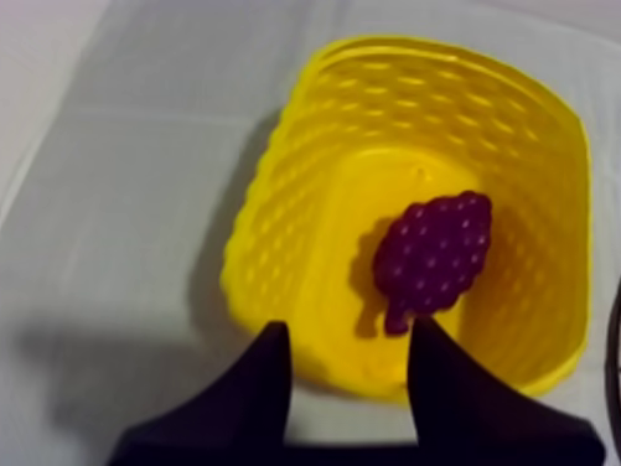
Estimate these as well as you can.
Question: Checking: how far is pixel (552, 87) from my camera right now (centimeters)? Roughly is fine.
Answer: about 44 cm

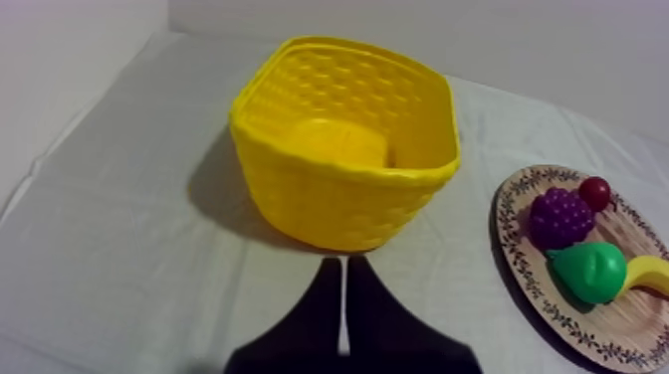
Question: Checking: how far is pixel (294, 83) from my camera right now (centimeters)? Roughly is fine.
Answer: about 44 cm

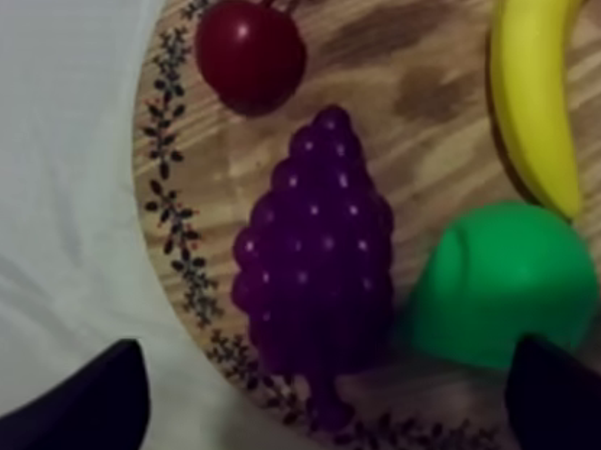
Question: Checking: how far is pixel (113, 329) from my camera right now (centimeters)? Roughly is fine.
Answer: about 32 cm

